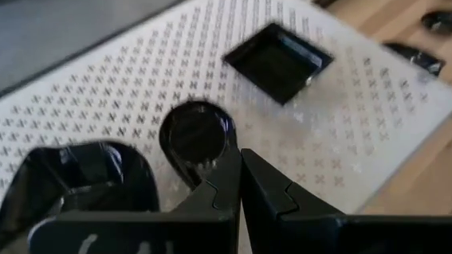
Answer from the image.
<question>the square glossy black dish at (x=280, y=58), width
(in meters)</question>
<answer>About 0.059 m, judging by the image.</answer>
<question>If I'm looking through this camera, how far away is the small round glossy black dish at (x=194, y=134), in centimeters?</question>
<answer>It's about 17.0 cm away.</answer>
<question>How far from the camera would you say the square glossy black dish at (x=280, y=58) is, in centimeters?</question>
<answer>The square glossy black dish at (x=280, y=58) sits about 20.5 cm away.</answer>
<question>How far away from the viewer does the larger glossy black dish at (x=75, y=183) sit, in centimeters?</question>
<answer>I'd estimate 15.6 cm.</answer>
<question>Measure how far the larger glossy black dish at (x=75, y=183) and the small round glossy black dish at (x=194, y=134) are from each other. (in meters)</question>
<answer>0.078 m</answer>
